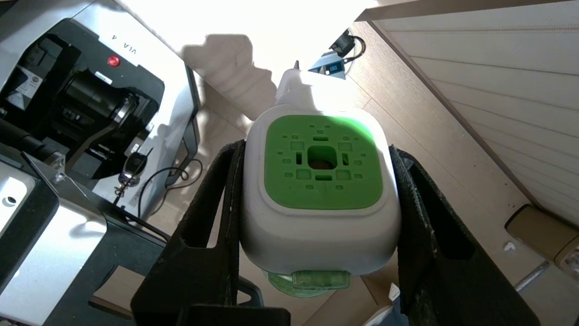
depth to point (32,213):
33.5 cm.
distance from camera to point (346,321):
141.8 cm.
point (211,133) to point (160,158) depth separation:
27.6 cm.
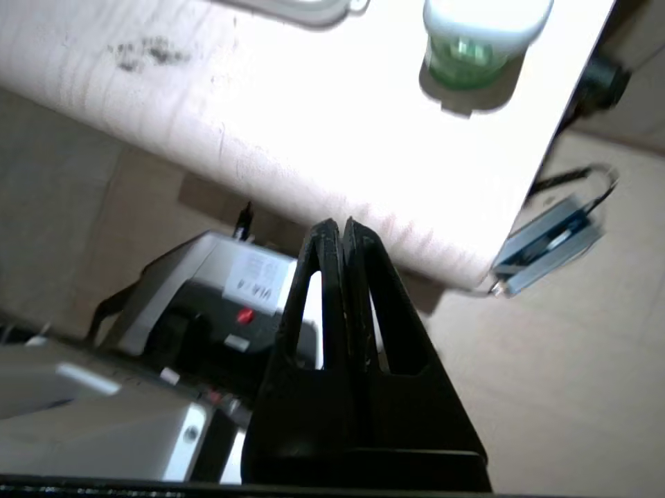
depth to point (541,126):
25.7 cm.
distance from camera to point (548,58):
25.9 cm.
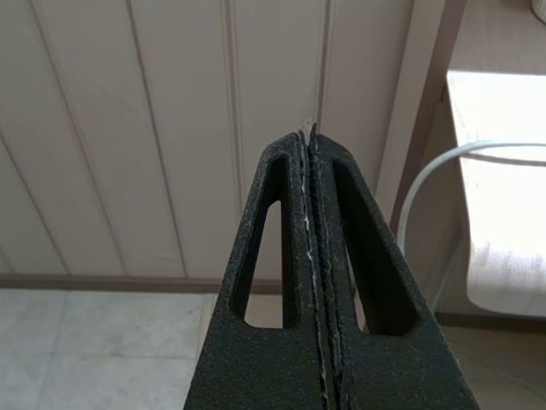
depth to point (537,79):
52.0 cm.
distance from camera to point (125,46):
72.2 cm.
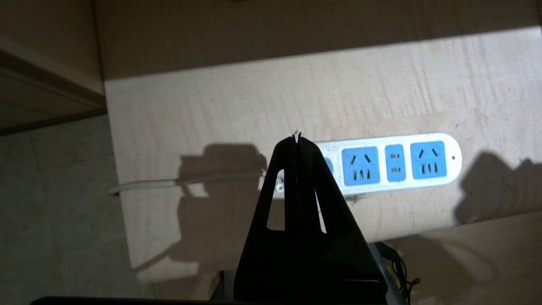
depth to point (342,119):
30.3 cm.
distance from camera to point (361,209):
30.0 cm.
